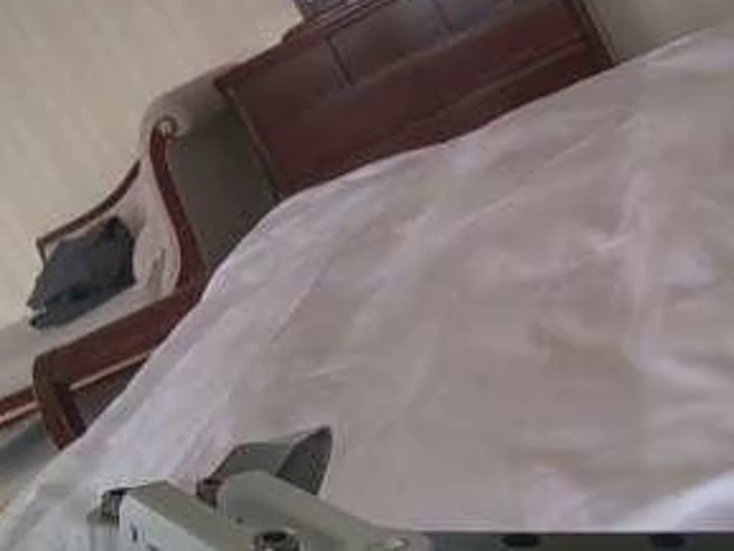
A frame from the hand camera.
- What distance separates pixel (400, 34) from the camera (m)? Answer in JSON.
- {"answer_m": 3.04}
- If I'm looking through this camera, how far away is pixel (392, 511) (m)? Answer in JSON.
- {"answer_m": 0.60}
- Is pixel (400, 6) less than 6 m from the camera? Answer in JSON.
- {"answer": true}
- Please tell me the depth of pixel (374, 371) as seen from the camera. I need it in m. Answer in JSON.
- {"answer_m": 0.83}
- Find the depth of pixel (587, 224). I need it in m. Answer in JSON.
- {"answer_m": 0.86}
- Work out how far pixel (400, 6) is from pixel (392, 511). I need it in m. Answer in JSON.
- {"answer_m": 2.59}
- Depth check: which is nearer the camera, pixel (288, 265) or pixel (97, 346)? Answer in JSON.
- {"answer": "pixel (288, 265)"}
- What's the 3D distance pixel (587, 224) to pixel (400, 34) (m)? Answer in JSON.
- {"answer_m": 2.29}
